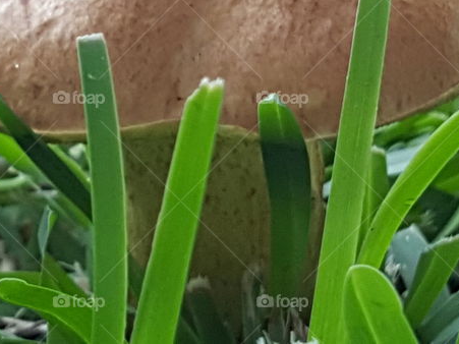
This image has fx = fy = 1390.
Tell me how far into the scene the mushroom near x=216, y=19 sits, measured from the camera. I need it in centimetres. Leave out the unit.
23
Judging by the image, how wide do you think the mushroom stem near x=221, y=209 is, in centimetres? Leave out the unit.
3
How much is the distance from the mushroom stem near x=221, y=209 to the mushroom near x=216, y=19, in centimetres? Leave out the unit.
5
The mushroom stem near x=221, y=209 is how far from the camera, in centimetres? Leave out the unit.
26
